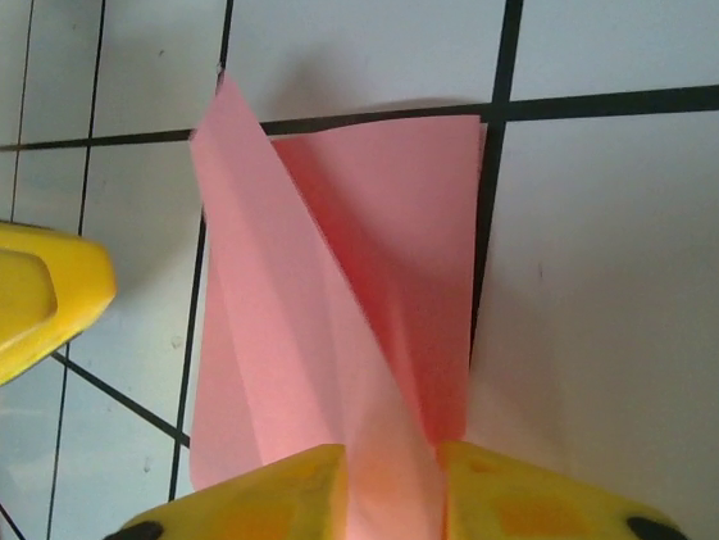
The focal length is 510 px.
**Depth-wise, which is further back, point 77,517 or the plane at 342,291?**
Point 77,517.

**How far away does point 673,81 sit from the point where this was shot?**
Approximately 7.9 cm.

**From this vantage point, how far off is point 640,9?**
Approximately 8.3 cm.

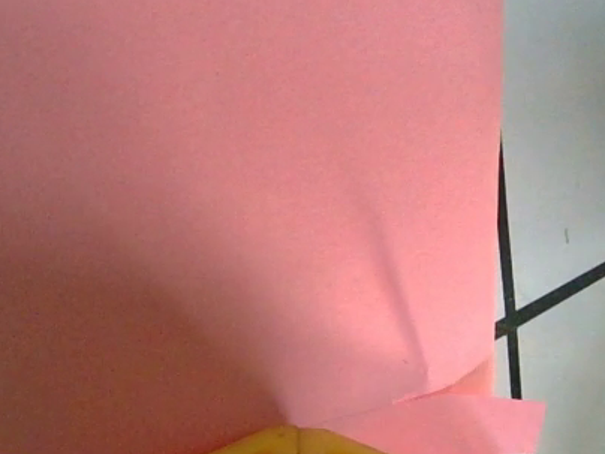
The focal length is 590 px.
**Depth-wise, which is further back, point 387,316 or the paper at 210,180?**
Point 387,316.

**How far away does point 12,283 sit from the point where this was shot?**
Approximately 6.8 cm.

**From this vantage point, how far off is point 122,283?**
Approximately 7.6 cm.

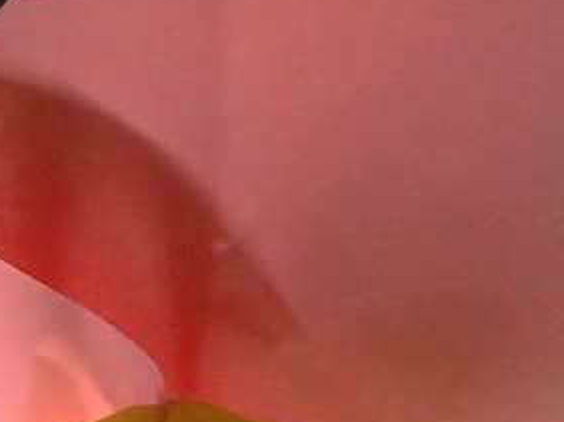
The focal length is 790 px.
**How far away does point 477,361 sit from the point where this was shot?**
Approximately 10.0 cm.

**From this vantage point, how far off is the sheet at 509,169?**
Approximately 9.7 cm.

